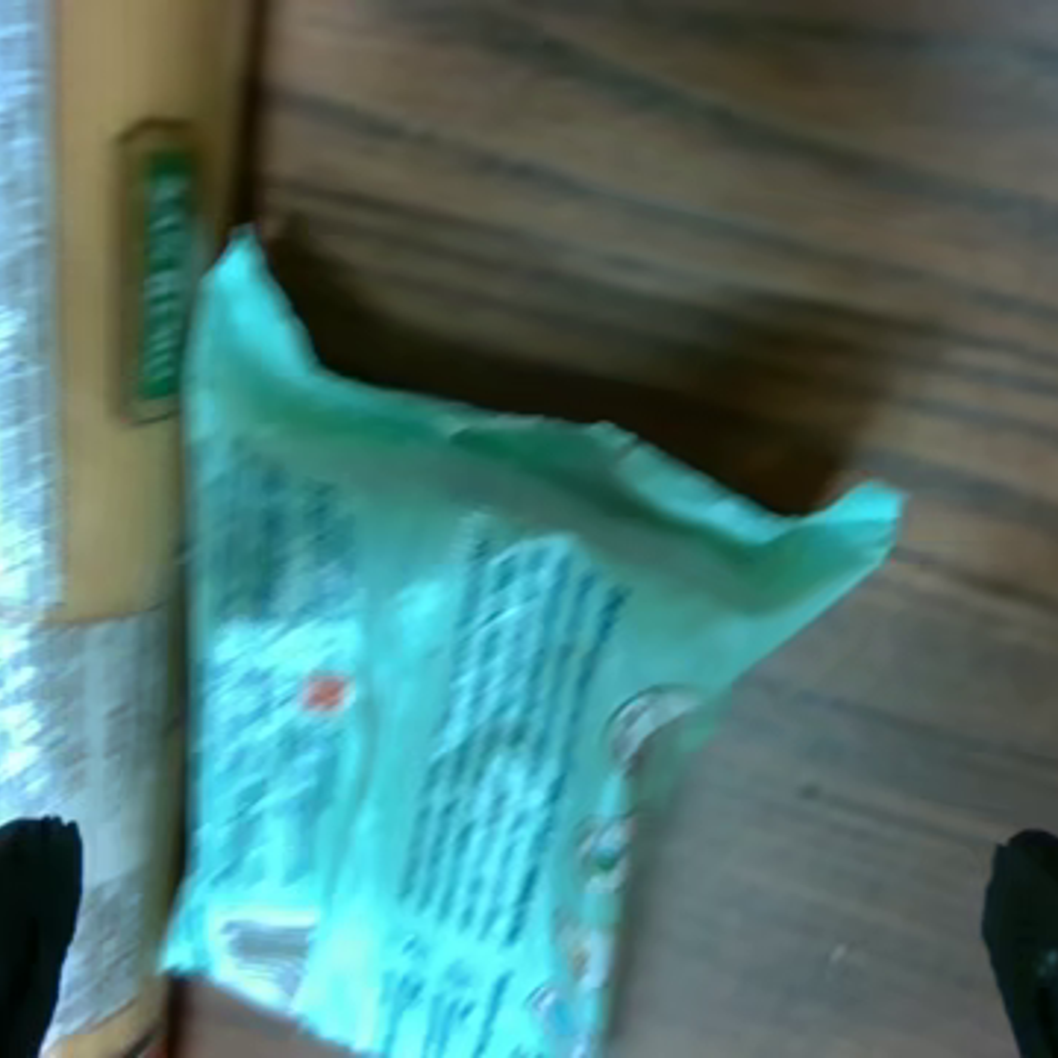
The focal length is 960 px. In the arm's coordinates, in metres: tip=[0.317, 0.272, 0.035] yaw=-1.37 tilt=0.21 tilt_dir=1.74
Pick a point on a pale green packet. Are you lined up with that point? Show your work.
Pale green packet: pixel (495, 598)
Going straight down, the gripper lands at: (562, 780)
Error right in the image ≈ -0.008 m
Error up in the image ≈ 0.021 m
Image right, in the arm's axes = (cos(yaw), sin(yaw)) = (cos(-1.37), sin(-1.37)) = (0.199, -0.980)
Image up, in the arm's axes = (-sin(yaw), cos(yaw)) = (0.980, 0.199)
Move = error right × image right + error up × image up = -0.008 × (0.199, -0.980) + 0.021 × (0.980, 0.199) = (0.019, 0.012) m
Goal = tip + move = (0.317, 0.272) + (0.019, 0.012) = (0.336, 0.284) m
Distance to move = √(0.019² + 0.012²) = 0.022 m
Lined up (within 0.02 m)? 0.022 ≥ 0.02, so no
